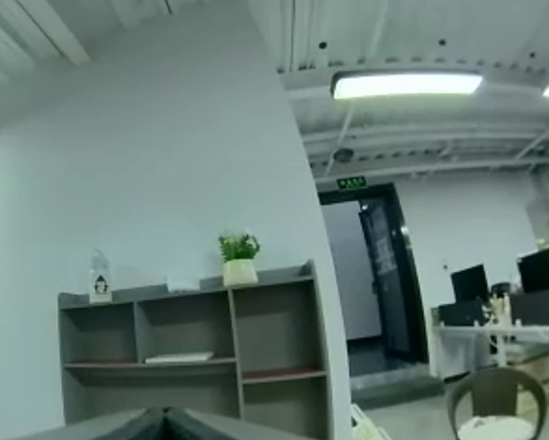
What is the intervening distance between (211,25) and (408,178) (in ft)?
11.038

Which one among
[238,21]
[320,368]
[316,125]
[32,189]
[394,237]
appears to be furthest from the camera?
[394,237]

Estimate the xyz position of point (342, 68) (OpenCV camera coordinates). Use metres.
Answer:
(0.579, -1.173, 2.263)

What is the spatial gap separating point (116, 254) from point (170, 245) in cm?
22.0

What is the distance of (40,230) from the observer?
946 mm

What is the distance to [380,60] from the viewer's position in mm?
2254

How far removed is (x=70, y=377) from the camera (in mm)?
682

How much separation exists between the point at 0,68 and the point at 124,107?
1166mm

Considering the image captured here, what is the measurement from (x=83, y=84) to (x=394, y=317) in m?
4.306

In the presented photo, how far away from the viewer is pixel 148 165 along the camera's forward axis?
1073mm

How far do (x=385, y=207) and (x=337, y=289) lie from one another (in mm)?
3495

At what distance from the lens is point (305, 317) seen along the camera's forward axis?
36.02 inches

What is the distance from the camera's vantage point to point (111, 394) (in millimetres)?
756

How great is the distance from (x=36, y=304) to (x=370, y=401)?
3.543m

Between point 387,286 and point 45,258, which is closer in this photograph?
point 45,258

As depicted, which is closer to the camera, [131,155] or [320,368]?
[320,368]

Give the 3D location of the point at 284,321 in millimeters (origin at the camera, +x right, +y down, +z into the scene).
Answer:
(45, 324, 905)

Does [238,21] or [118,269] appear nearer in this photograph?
[118,269]

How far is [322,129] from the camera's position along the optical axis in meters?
2.822

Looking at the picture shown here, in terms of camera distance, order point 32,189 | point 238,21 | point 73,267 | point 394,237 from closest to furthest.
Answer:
point 73,267 < point 32,189 < point 238,21 < point 394,237

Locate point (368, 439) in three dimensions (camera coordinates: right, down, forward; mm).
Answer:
(516, 958, 1130)

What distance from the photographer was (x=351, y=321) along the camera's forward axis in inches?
160.55

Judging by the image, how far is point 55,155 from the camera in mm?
1084
